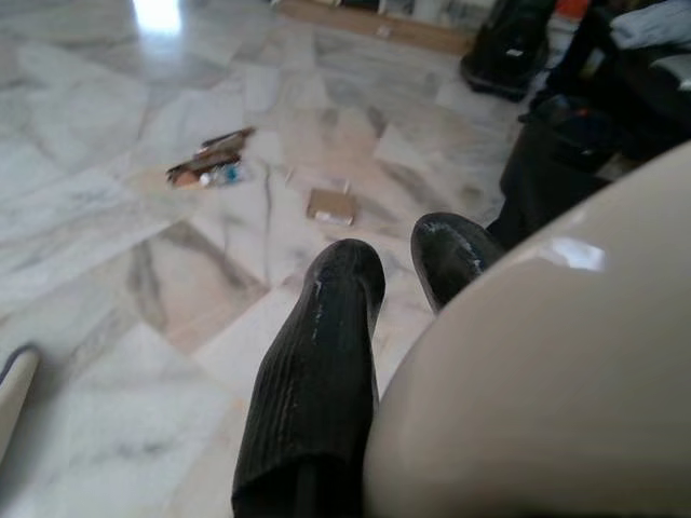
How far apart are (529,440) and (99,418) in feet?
2.87

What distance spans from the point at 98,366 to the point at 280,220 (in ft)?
1.75

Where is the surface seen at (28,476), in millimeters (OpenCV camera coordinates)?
(-498, 348, 691)

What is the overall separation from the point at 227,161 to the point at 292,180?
7.39 inches

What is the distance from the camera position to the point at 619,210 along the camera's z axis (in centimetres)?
6.3

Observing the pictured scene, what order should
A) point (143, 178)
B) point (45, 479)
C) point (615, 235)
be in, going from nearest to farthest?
point (615, 235), point (45, 479), point (143, 178)

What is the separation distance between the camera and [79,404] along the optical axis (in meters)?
0.77

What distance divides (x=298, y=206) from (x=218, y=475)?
0.69m

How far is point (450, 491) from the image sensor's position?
0.234ft

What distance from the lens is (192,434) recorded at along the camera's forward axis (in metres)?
0.77

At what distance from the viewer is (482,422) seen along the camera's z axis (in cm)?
6.7

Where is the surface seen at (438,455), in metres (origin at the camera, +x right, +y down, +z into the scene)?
(0.015, 0.033, 0.071)

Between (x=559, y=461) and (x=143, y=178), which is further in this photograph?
(x=143, y=178)

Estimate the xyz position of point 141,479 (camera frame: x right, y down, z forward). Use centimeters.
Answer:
(-33.2, 36.8, 71.3)

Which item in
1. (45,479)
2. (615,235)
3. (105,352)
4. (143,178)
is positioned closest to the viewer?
(615,235)

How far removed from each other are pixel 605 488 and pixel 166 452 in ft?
2.70

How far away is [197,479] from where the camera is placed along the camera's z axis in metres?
0.73

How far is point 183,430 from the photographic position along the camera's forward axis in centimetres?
77.4

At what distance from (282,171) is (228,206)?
0.739ft

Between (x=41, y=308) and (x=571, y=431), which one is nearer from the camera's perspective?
(x=571, y=431)

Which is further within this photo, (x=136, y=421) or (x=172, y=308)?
(x=172, y=308)

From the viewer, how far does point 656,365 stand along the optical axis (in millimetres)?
57

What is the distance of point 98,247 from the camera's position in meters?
0.99
